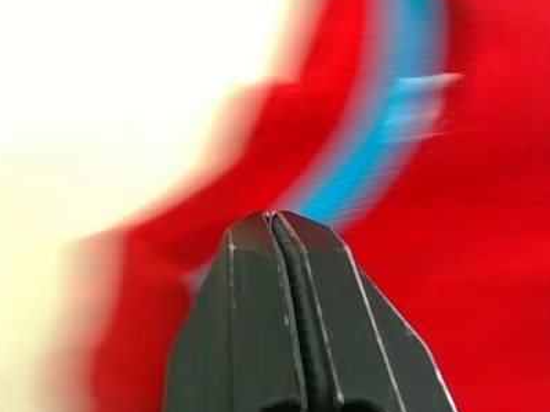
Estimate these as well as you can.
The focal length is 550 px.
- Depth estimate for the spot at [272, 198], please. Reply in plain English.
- Roughly 4.6 in.
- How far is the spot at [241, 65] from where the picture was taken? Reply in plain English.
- Looks like 5.1 in.
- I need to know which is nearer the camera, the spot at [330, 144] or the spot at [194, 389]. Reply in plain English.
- Pretty sure it's the spot at [194, 389].
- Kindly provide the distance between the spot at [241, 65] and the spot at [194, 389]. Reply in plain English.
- I get 3.5 in.
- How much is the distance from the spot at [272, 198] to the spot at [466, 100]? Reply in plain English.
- Around 2.2 in.
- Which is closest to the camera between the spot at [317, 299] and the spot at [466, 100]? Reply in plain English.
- The spot at [317, 299] is closest.
